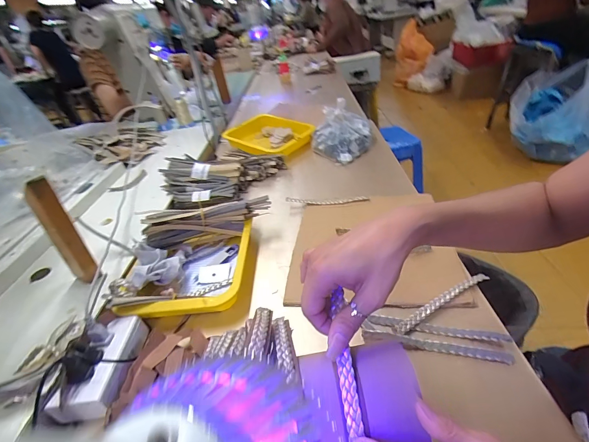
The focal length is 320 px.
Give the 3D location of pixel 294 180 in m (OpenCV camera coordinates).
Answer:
(0.000, -0.100, 0.767)

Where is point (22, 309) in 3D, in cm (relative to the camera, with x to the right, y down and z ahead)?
(-43.2, 14.0, 50.0)

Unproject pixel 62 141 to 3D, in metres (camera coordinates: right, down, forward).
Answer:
(-0.583, -0.201, 0.791)

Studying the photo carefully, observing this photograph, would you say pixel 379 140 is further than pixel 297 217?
Yes

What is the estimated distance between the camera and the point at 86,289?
1.641 ft

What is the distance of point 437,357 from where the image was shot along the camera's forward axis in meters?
0.377

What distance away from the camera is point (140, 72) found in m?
1.189

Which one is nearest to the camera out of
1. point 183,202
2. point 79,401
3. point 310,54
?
point 79,401

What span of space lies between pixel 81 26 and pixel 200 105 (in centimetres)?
43.5

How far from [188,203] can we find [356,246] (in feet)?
1.731

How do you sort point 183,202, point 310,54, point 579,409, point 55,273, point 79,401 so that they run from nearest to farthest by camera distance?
point 579,409 < point 79,401 < point 55,273 < point 183,202 < point 310,54

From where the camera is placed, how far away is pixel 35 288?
53.5 cm

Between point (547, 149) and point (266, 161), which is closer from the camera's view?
point (266, 161)

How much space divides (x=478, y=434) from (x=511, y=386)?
0.163 metres

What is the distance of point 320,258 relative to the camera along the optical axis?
0.270 m

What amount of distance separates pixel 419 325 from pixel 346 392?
0.197m

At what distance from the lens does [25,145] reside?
74.6cm

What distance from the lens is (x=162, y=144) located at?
3.375ft

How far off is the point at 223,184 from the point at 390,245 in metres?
0.546

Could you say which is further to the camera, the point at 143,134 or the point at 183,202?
the point at 143,134

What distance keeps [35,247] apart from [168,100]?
89.6 centimetres

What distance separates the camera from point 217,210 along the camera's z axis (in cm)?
57.5

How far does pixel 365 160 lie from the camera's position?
31.34 inches
